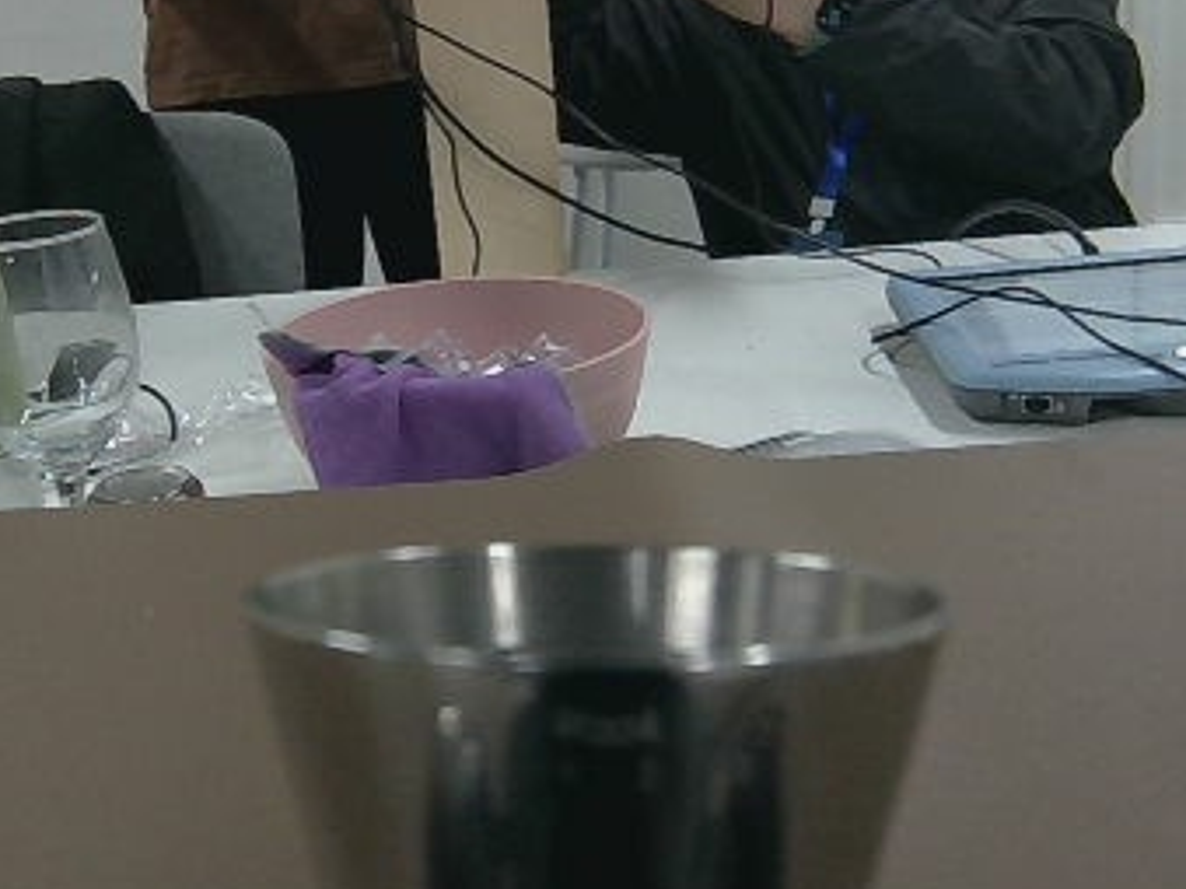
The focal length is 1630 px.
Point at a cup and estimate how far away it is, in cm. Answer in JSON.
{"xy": [593, 768], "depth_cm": 15.7}
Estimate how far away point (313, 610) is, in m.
0.221
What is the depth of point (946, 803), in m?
0.381
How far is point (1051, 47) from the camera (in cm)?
132.0
